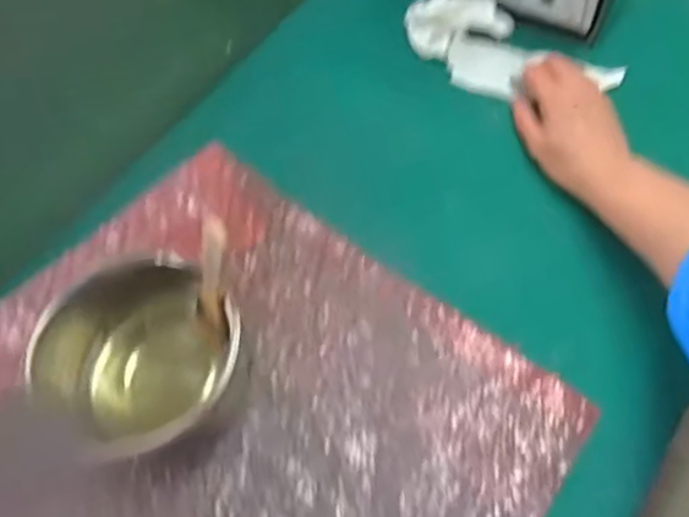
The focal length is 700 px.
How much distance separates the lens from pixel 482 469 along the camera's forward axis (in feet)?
1.529

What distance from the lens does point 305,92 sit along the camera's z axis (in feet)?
2.337

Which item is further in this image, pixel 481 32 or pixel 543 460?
pixel 481 32

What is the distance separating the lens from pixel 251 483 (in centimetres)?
48.8

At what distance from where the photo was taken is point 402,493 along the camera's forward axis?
1.534 ft

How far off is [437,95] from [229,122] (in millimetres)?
205

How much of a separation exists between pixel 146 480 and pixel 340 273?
181mm

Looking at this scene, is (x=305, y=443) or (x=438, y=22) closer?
(x=305, y=443)

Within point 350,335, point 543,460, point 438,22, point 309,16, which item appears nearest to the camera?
point 543,460

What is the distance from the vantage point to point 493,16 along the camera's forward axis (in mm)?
598

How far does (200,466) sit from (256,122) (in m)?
0.342

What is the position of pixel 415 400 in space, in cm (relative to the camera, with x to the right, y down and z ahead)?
(5.1, 9.4, 48.7)

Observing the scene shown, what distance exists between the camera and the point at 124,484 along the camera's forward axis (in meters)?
0.499

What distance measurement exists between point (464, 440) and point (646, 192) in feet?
0.675

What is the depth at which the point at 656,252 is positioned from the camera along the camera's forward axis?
44.6cm

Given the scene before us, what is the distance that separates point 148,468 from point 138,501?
0.064 ft

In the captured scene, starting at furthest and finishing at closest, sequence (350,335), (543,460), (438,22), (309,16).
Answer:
(309,16), (438,22), (350,335), (543,460)

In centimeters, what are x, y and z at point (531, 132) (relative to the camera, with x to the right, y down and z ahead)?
(15.0, -10.1, 53.9)

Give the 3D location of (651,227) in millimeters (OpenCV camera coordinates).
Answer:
(206, -20, 446)

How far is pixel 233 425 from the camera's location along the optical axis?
0.503 metres

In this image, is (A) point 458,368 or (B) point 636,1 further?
(B) point 636,1

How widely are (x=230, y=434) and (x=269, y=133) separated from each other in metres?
0.321

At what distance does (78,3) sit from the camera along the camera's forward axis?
96.9 cm
